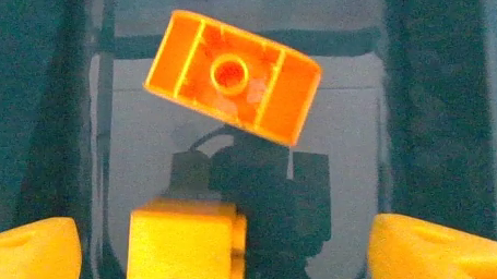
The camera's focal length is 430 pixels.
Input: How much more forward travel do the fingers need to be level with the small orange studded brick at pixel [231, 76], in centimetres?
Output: 7.1 centimetres
